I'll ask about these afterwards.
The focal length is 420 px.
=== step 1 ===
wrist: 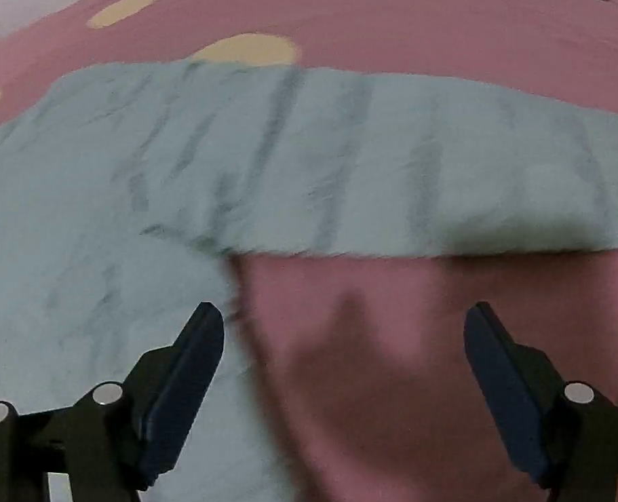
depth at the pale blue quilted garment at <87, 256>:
23.3 centimetres
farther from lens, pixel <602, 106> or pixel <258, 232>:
pixel <602, 106>
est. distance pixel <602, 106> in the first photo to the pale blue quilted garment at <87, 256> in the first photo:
40.0 centimetres
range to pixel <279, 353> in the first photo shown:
19.3 centimetres
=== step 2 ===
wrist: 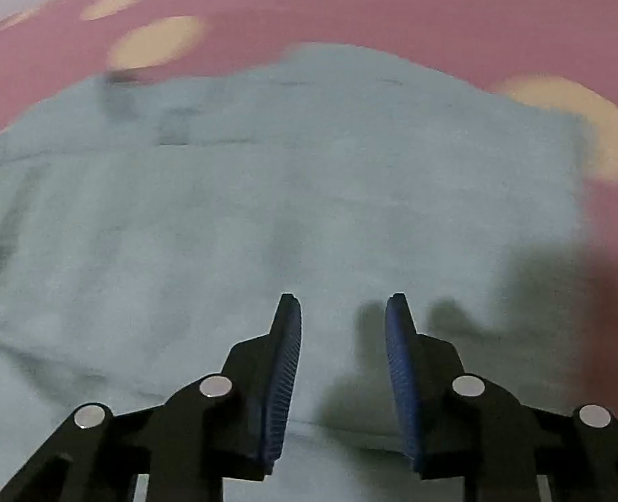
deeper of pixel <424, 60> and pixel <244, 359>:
pixel <424, 60>
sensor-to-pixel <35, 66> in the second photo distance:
44.9 centimetres
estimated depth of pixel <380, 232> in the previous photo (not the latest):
21.8 centimetres
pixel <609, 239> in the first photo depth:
19.4 centimetres
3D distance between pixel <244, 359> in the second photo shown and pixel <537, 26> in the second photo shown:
37.8 centimetres
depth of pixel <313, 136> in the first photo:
26.5 centimetres
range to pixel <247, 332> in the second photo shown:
18.3 centimetres
